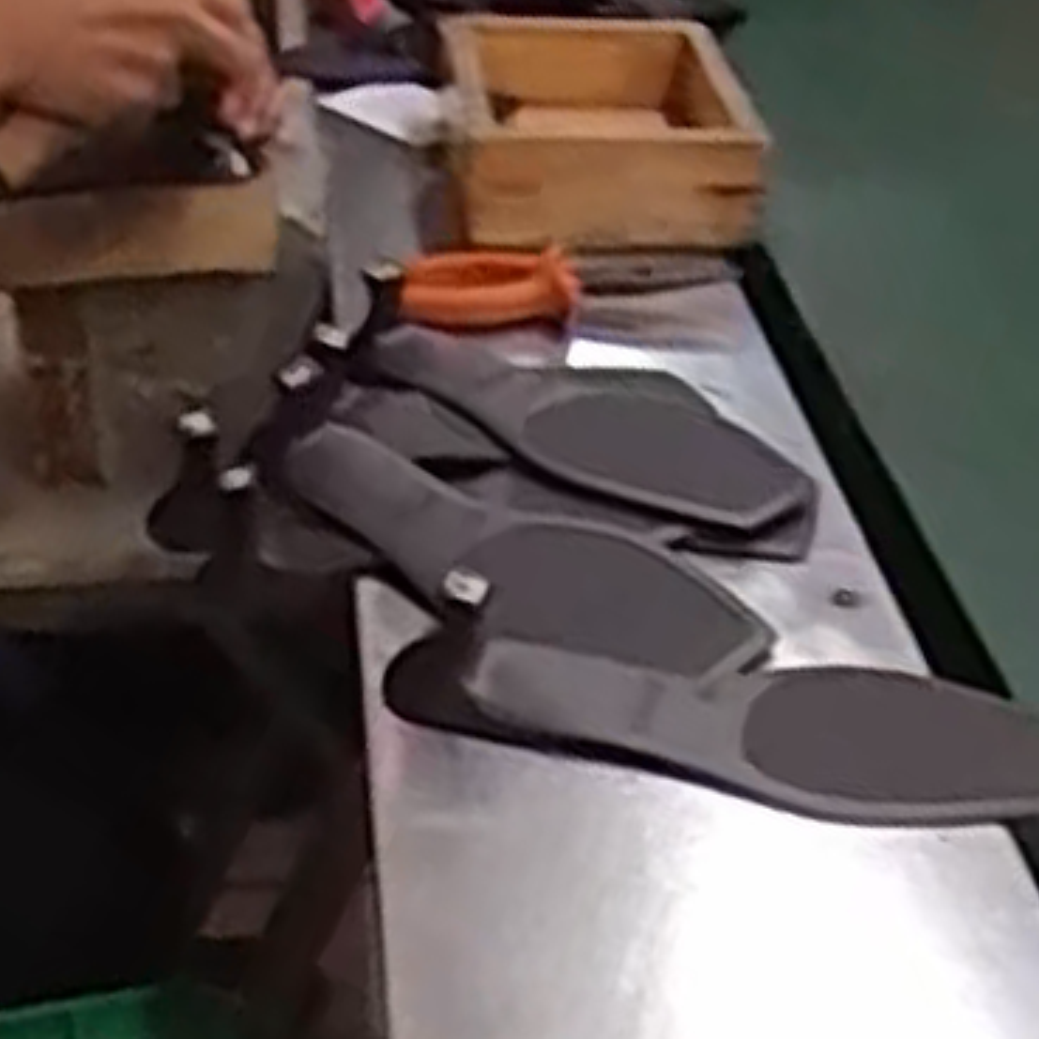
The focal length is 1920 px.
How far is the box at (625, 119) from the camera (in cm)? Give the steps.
Edge pixels: (450, 139), (770, 139)
Actual size ~ 16.9 cm
Size in the image = 770 - 450 = 320 px
Depth = focal length * actual size / size in the image = 1920 * 16.9 / 320 = 101.4 cm
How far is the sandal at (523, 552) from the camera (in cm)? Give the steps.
Edge pixels: (276, 474), (764, 661)
Actual size ~ 19.3 cm
Size in the image = sqrt((764 - 276)**2 + (661 - 474)**2) = 523 px
Depth = focal length * actual size / size in the image = 1920 * 19.3 / 523 = 70.9 cm
